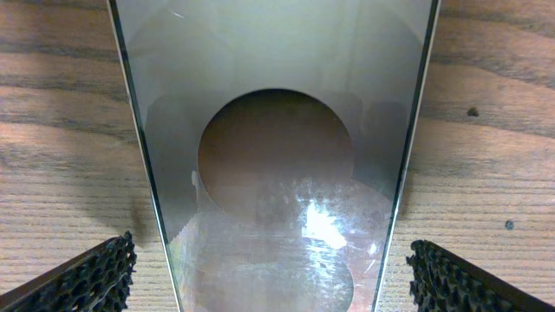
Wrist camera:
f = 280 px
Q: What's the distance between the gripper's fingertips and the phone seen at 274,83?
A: 5.6 centimetres
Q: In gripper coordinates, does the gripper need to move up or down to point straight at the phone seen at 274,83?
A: up
